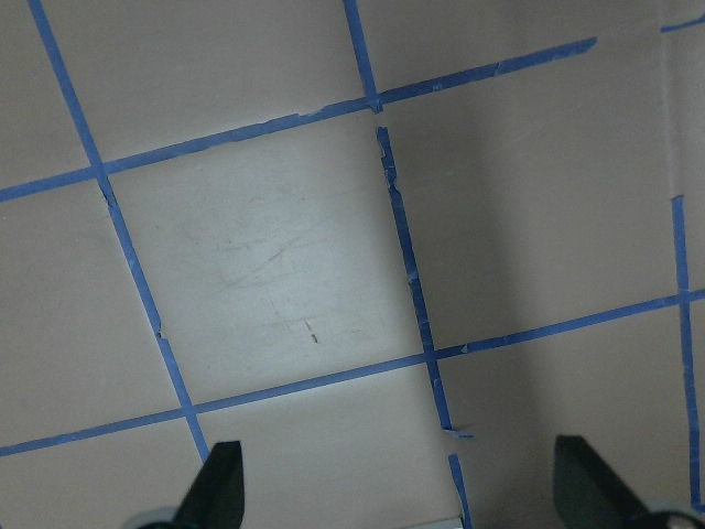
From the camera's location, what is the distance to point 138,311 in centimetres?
46.6

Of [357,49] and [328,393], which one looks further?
[328,393]

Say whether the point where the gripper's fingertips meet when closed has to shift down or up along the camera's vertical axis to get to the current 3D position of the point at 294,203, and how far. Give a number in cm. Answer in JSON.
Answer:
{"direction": "up", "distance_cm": 11.1}

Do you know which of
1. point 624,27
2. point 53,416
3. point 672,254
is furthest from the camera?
point 53,416

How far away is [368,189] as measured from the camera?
437 millimetres

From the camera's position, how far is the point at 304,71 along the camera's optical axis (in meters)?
0.410

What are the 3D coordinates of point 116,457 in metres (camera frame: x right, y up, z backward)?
(-0.242, -0.195, -0.510)

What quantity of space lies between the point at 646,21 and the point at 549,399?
0.342m

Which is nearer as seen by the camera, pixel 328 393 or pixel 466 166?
pixel 466 166

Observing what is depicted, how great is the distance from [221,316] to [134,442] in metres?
0.164

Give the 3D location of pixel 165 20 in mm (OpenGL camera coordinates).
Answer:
(-150, 190, -397)

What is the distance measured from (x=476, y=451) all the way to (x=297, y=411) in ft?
0.605

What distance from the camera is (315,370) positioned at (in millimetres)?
486

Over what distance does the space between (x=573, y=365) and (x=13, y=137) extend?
1.759ft

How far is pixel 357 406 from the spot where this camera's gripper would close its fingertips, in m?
0.347

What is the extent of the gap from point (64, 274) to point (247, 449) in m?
0.238

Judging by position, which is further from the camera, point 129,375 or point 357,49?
point 129,375

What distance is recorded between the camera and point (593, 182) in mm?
439

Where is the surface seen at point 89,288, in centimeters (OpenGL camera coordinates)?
(-24.1, -2.2, -45.8)

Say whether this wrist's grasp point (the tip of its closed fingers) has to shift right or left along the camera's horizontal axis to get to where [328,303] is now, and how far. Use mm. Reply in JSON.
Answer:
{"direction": "left", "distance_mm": 38}

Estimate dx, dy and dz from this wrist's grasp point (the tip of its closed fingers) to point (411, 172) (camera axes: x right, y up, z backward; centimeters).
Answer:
(3.4, 13.6, -27.4)

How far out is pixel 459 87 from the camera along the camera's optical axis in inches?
16.35

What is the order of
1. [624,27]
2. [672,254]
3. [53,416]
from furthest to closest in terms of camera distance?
1. [53,416]
2. [672,254]
3. [624,27]

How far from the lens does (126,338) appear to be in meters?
0.473

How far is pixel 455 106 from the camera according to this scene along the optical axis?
16.52 inches

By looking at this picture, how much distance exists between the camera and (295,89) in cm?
41.4

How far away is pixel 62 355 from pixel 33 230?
120mm
